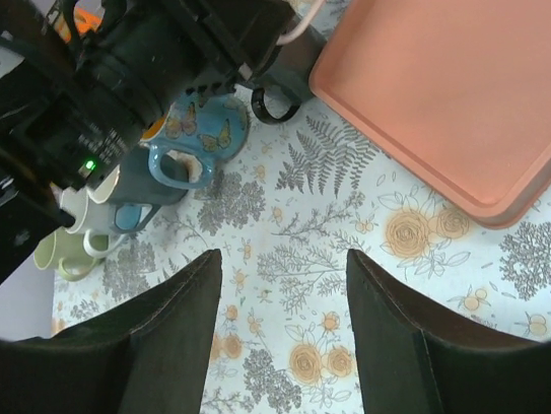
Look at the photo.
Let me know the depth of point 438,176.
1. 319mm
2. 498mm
1.

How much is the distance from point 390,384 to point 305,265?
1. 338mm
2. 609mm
1.

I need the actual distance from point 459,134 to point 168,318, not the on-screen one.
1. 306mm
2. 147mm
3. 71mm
1.

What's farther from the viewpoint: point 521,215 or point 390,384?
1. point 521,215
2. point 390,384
1.

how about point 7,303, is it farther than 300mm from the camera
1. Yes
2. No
1.

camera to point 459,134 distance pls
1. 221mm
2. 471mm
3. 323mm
3.

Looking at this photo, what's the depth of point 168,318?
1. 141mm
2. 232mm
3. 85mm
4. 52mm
3.

